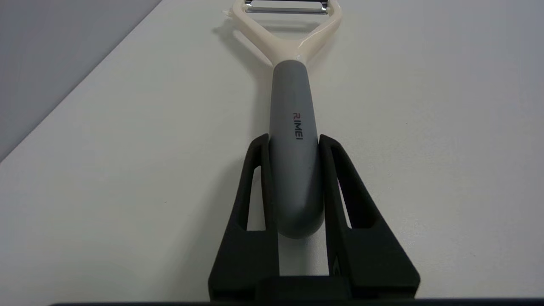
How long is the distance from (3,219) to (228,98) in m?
0.12

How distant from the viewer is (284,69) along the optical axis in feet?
0.47

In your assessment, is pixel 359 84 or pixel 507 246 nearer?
pixel 507 246

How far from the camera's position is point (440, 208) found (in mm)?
139

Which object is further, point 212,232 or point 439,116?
point 439,116

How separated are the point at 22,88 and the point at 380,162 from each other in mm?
187

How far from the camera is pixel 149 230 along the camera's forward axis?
0.13 m

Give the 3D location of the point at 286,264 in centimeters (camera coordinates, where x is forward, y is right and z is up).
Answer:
(12.5, 0.5, -4.9)

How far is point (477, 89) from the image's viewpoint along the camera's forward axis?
175mm

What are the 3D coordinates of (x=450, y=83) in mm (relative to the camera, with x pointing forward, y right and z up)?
(176, 113, 47)

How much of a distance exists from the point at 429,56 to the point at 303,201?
0.15 meters

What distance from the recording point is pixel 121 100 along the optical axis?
0.528 ft

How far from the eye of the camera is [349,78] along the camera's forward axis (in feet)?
0.57

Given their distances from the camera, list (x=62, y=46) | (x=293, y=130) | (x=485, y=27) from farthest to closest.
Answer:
(x=485, y=27) → (x=62, y=46) → (x=293, y=130)

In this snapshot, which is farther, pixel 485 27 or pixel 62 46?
pixel 485 27

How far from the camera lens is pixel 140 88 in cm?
16.5

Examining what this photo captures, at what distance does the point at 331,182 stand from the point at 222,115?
0.09m

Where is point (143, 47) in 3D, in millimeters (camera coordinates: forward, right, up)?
(180, -88, 72)

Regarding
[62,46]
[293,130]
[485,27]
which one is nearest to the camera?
[293,130]

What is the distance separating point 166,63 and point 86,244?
0.11 metres

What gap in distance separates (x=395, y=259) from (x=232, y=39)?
0.17m

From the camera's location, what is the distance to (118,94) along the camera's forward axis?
163 millimetres

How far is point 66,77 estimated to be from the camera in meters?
0.15
